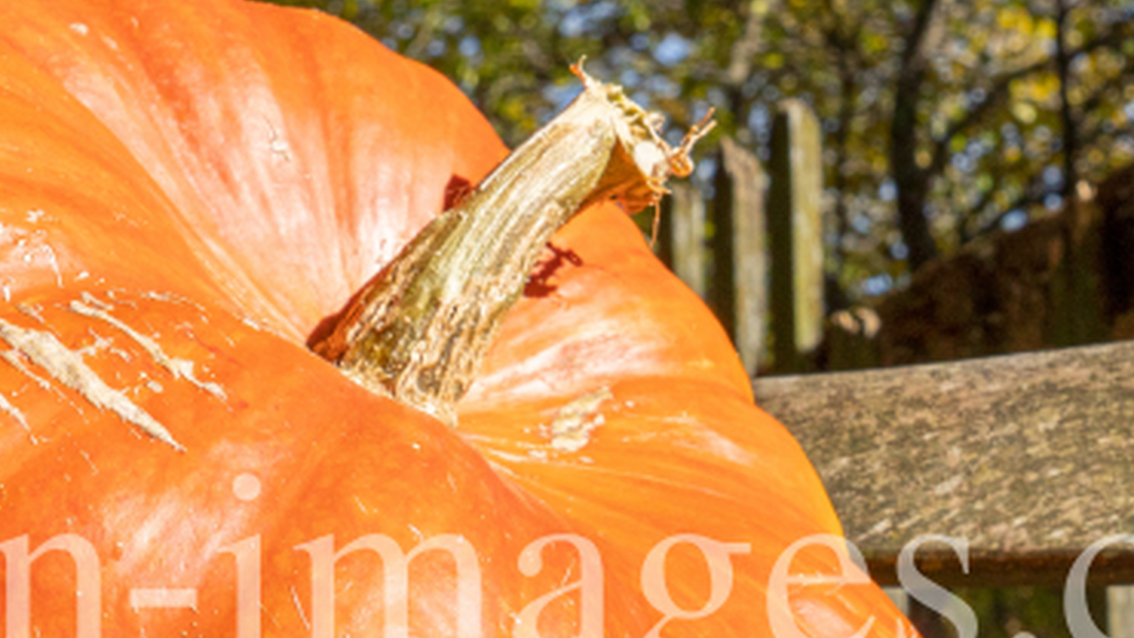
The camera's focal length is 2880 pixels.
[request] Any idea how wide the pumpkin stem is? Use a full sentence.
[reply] For the pumpkin stem, the width is 0.029 metres.
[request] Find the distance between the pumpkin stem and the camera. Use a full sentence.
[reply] From the lens, the pumpkin stem is about 0.727 metres away.
